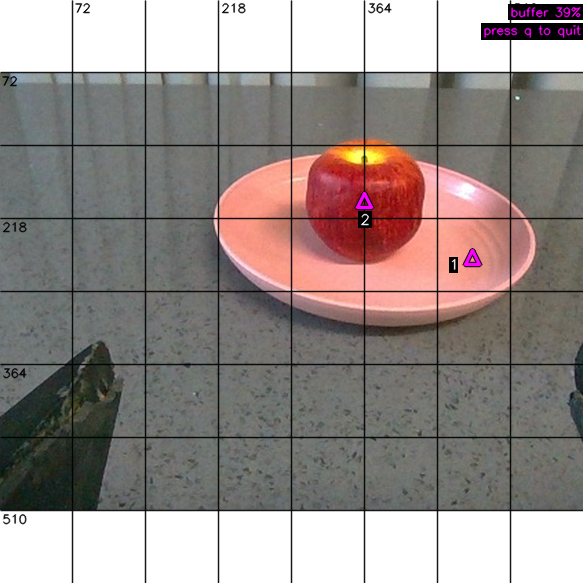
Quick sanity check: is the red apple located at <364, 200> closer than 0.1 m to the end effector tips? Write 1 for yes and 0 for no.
0

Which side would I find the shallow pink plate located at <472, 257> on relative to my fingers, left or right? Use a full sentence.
Compared with the jaws, the shallow pink plate located at <472, 257> is off to the right.

